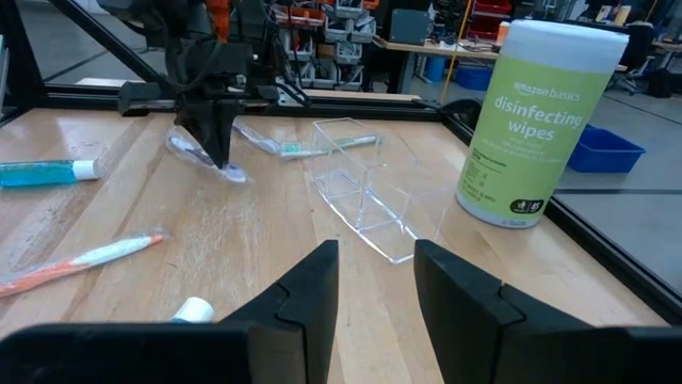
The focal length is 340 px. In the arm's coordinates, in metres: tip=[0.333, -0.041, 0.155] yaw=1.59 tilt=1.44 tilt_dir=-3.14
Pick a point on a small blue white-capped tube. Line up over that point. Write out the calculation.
Small blue white-capped tube: at (195, 313)
Going straight down, the gripper lands: below the image
Error right in the image ≈ -0.103 m
Error up in the image ≈ 0.087 m
Image right, in the arm's axes = (cos(yaw), sin(yaw)) = (cos(1.59), sin(1.59)) = (-0.019, 1.000)
Image up, in the arm's axes = (-sin(yaw), cos(yaw)) = (-1.000, -0.019)
Move = error right × image right + error up × image up = -0.103 × (-0.019, 1.000) + 0.087 × (-1.000, -0.019) = (-0.085, -0.105) m
New position = tip + move = (0.333, -0.041) + (-0.085, -0.105) = (0.248, -0.146) m
Distance to move = √((-0.085)² + (-0.105)²) = 0.135 m
Lined up to begin with (within 0.02 m)? 0.135 ≥ 0.02, so no
